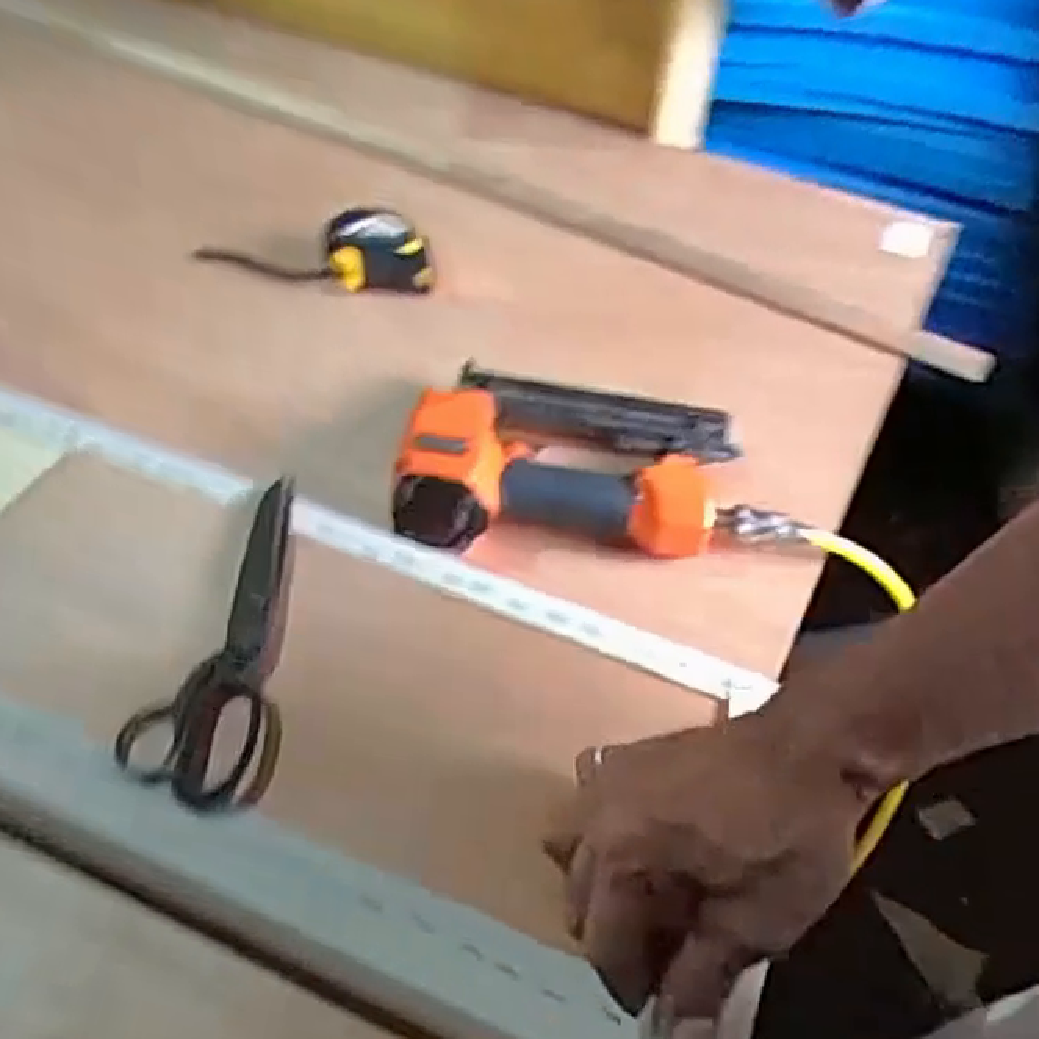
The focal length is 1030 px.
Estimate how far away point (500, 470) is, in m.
0.639
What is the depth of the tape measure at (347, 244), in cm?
82.7
